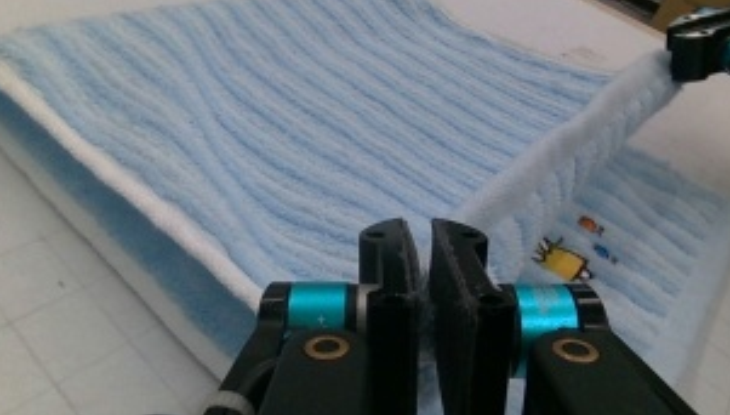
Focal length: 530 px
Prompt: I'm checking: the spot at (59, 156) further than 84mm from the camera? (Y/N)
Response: Y

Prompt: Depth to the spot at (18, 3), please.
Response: 260mm

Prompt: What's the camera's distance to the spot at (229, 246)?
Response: 164mm

